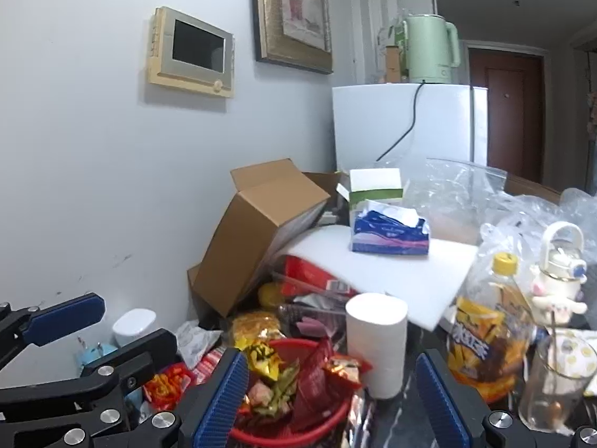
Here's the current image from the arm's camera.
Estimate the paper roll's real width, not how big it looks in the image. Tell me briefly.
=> Maybe 2.8 inches.
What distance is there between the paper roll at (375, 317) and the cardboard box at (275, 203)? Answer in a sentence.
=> The distance is about 10.1 inches.
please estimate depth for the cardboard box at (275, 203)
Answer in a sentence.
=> It's about 20.3 inches away.
